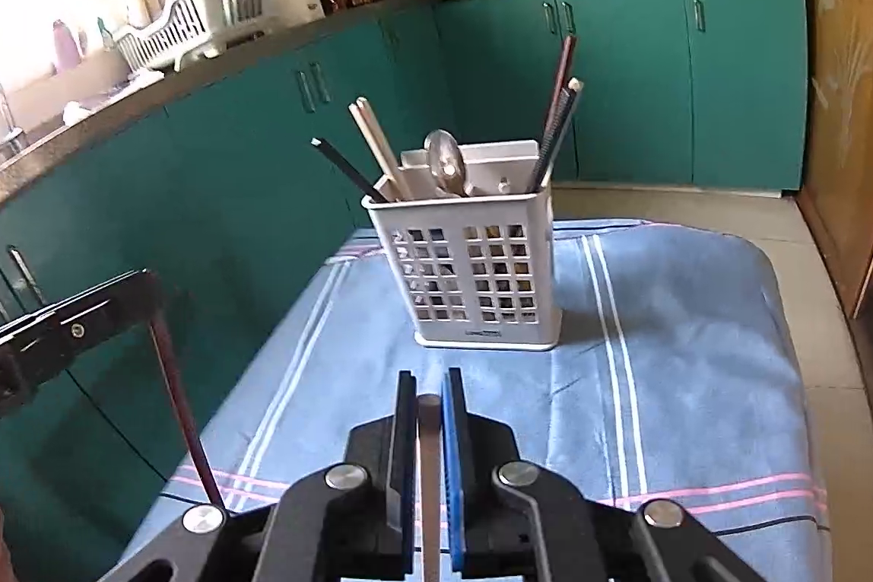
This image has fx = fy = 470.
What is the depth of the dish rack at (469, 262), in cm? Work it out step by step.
True size ≈ 13.7 cm
Edge pixels: (388, 257), (552, 243)
Size in the image = sqrt((552 - 388)^2 + (257 - 243)^2) = 165 px
Distance from the camera = focal length * true size / size in the image = 470 * 13.7 / 165 = 39.0 cm
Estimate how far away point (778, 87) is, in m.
1.112
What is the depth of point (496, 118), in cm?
161.6
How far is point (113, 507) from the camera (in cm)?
56.8
